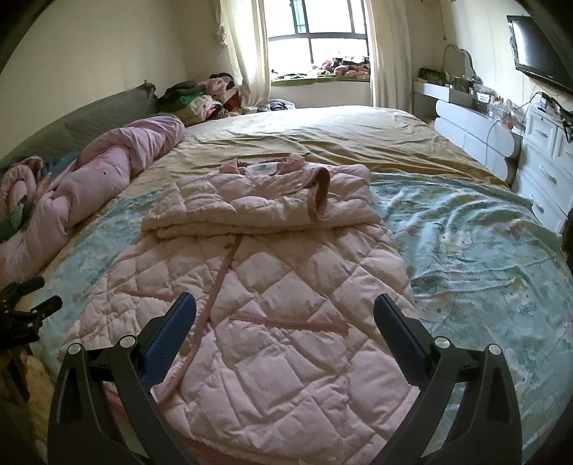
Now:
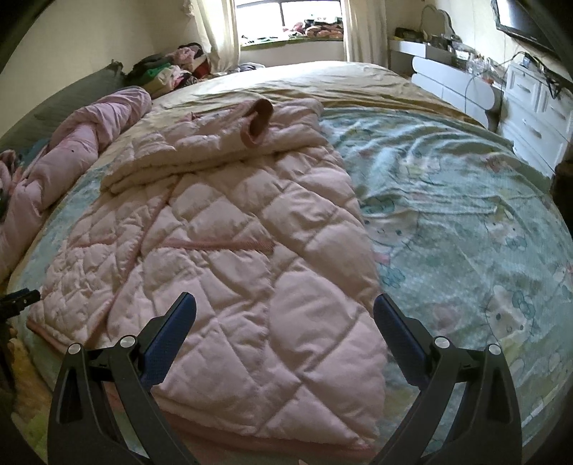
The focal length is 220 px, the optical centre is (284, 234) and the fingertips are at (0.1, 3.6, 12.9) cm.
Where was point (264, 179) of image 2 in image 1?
[332, 260]
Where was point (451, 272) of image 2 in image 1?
[475, 342]
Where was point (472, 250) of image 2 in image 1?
[492, 321]
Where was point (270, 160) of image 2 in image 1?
[330, 235]
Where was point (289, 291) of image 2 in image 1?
[365, 367]
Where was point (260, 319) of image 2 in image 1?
[342, 389]
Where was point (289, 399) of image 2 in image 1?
[365, 444]
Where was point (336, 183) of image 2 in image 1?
[395, 270]
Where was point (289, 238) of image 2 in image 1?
[361, 322]
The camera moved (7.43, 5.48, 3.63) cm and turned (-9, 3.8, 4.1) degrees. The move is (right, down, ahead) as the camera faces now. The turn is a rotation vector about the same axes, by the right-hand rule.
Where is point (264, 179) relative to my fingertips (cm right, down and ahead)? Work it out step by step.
In image 1: (332, 260)
Lens distortion: small
Without the rotation = (332, 260) rotated by (9, -3.8, -4.1) degrees = (317, 222)
Shift in x = 317 − 264 = 53 px
Pixels from centre = 317 − 284 = 33 px
Depth = (focal length × move right − pixels from centre × move ahead) / shift = (220 × 7.43 − 33 × 3.63) / 53 = (1634.6 − 119.79) / 53 = 1514.81 / 53 = 28.6 cm
Right of the camera ≈ -2.7 cm
Down from the camera ≈ -7.3 cm
From the fingertips = (right, down, depth) − fingertips = (-2.7, -7.3, 28.6) − (0.1, 3.6, 12.9) = (-2.8, -10.9, 15.7) cm
Would the fingertips close on that exact spot? no
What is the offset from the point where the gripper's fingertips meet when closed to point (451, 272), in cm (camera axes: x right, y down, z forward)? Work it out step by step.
In image 1: (475, 342)
Lens distortion: too large to triangulate
Depth ≈ 17.9 cm
Right of the camera ≈ 17.4 cm
Down from the camera ≈ 4.0 cm
From the fingertips = (right, down, depth) − fingertips = (17.4, 4.0, 17.9) − (0.1, 3.6, 12.9) = (17.3, 0.4, 5.0) cm
Would the fingertips close on that exact spot? no
